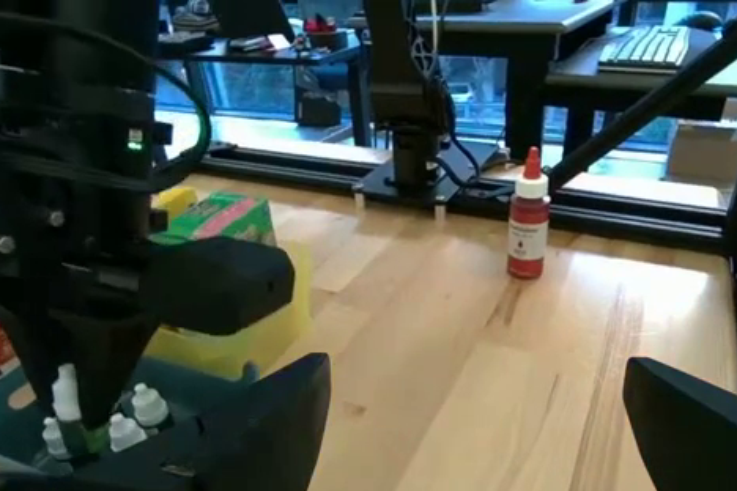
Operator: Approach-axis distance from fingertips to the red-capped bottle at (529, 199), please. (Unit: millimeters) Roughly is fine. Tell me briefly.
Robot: Looks like 346 mm.
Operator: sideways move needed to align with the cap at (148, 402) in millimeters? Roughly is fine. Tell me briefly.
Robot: 179 mm to the left or so.
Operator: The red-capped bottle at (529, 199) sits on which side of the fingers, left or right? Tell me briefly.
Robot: Confirmed: right.
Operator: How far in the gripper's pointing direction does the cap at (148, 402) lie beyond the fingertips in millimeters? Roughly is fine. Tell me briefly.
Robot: Around 166 mm to go.
